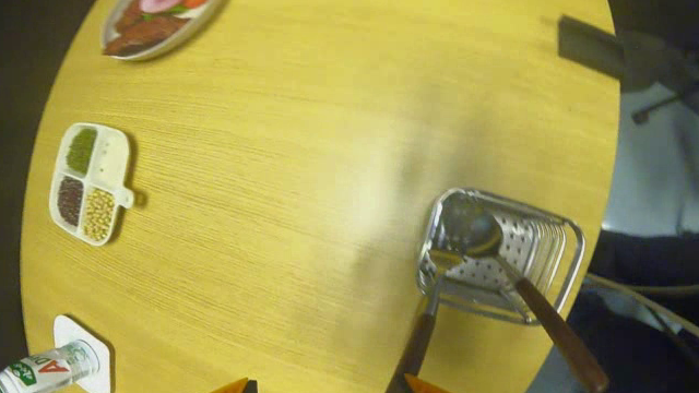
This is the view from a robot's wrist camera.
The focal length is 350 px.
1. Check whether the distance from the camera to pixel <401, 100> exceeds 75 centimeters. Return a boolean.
False
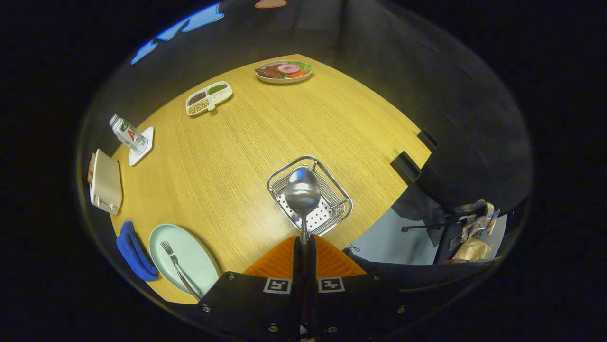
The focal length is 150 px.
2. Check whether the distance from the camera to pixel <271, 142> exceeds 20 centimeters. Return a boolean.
True
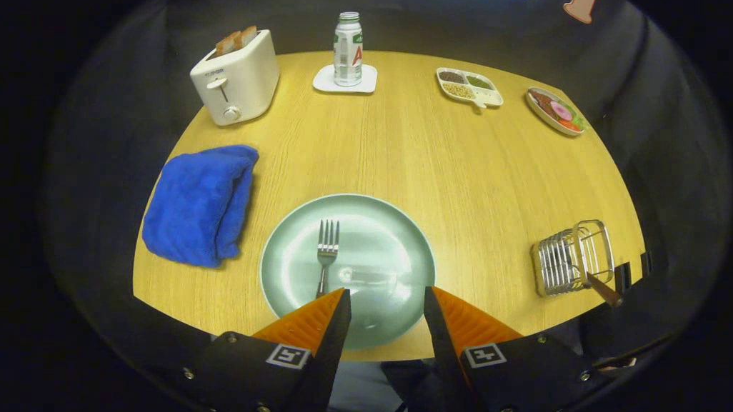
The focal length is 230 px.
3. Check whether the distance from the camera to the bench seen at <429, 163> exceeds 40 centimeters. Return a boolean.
False
